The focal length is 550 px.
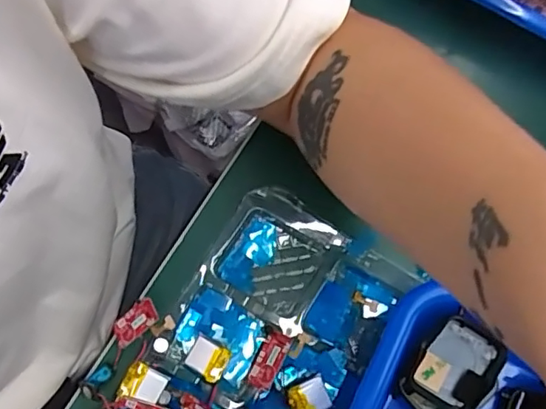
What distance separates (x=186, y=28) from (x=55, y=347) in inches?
9.94

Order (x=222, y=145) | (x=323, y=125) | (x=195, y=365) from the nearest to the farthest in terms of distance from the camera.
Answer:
(x=323, y=125) → (x=195, y=365) → (x=222, y=145)

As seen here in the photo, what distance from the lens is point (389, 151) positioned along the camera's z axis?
188mm

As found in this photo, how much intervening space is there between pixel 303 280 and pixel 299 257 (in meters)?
0.013

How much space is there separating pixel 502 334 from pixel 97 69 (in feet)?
0.646

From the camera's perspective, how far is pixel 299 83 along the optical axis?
0.239m

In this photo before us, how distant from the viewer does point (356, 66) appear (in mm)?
218

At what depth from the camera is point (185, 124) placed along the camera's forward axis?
0.874 m

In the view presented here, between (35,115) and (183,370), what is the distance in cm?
14.9

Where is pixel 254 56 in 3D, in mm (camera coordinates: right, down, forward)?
(-7, -59, 218)

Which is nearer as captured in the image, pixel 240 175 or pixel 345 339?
pixel 345 339

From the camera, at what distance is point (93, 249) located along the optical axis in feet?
1.012

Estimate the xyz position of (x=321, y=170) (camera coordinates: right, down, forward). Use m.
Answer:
(0.021, -0.015, 0.242)

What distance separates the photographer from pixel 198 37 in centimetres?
20.7

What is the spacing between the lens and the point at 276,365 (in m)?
0.278

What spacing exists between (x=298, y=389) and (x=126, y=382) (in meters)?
0.086

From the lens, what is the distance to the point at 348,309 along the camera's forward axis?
0.301 m

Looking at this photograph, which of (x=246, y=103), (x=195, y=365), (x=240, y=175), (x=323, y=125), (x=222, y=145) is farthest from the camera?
(x=222, y=145)

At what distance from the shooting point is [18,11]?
0.182 m

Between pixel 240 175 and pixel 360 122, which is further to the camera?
pixel 240 175

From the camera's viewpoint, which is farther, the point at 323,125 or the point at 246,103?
the point at 246,103

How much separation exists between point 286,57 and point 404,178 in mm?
77

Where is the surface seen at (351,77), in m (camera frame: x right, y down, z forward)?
(0.030, -0.049, 0.217)
